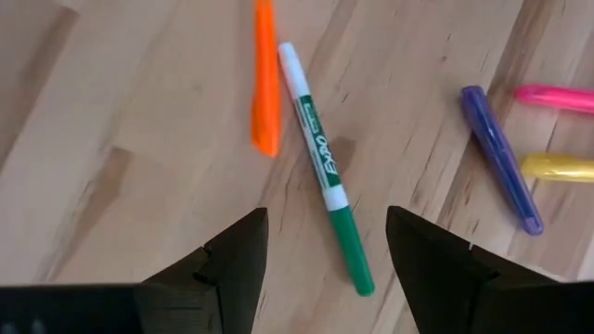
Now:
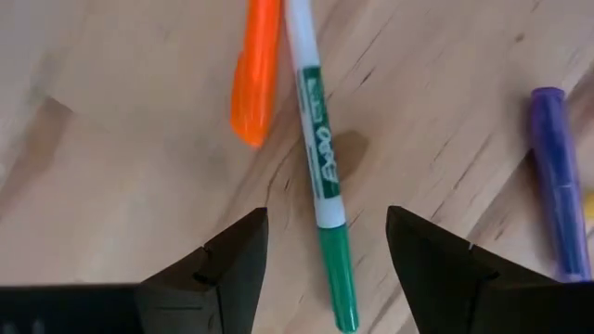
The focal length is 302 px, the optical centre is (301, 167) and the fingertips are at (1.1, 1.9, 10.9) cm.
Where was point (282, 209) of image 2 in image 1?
[299, 203]
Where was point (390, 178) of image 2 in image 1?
[376, 167]
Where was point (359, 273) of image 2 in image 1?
[368, 245]
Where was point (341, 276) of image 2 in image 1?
[353, 247]
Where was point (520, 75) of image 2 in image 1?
[451, 83]
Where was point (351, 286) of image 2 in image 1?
[363, 255]
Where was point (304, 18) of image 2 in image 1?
[295, 64]
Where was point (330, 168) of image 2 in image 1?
[330, 164]
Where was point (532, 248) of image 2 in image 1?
[495, 205]
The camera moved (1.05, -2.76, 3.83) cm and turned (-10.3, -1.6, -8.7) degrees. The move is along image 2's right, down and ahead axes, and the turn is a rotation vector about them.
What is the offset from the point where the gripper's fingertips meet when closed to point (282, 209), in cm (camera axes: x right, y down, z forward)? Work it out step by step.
In image 1: (299, 203)
Lens distortion: small
Without the rotation = (299, 203) rotated by (10.3, 1.6, 8.7) degrees = (306, 149)
Shift in y = 149 − 209 = -60 px
Pixels from centre = 149 − 167 = -18 px
Depth = (focal length × move down − pixels from centre × move ahead) ÷ shift = (302 × (-2.76) − (-18) × 3.83) ÷ (-60) = (-833.52 − (-68.94)) ÷ (-60) = -764.58 ÷ (-60) = 12.7 cm
Right of the camera = (x − centre x) × depth ÷ focal length = (282 − 301) × 12.7 ÷ 302 = -0.8 cm
Down from the camera = (y − centre y) × depth ÷ focal length = (209 − 167) × 12.7 ÷ 302 = 1.8 cm
From the fingertips = (right, down, depth) − fingertips = (-0.8, 1.8, 12.7) − (1.1, 1.9, 10.9) = (-1.9, -0.1, 1.8) cm
Between the fingers? no
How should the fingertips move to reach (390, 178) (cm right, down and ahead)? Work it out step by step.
In image 1: (376, 167)
Lens distortion: small
Without the rotation = (376, 167) rotated by (10.3, 1.6, 8.7) degrees = (389, 124)
Shift in y = 124 − 178 = -54 px
Pixels from centre = 124 − 167 = -43 px
Depth = (focal length × move down − pixels from centre × move ahead) ÷ shift = (302 × (-2.76) − (-43) × 3.83) ÷ (-54) = (-833.52 − (-164.69)) ÷ (-54) = -668.83 ÷ (-54) = 12.4 cm
Right of the camera = (x − centre x) × depth ÷ focal length = (390 − 301) × 12.4 ÷ 302 = 3.7 cm
Down from the camera = (y − centre y) × depth ÷ focal length = (178 − 167) × 12.4 ÷ 302 = 0.5 cm
From the fingertips = (right, down, depth) − fingertips = (3.7, 0.5, 12.4) − (1.1, 1.9, 10.9) = (2.6, -1.4, 1.5) cm
Between the fingers? no
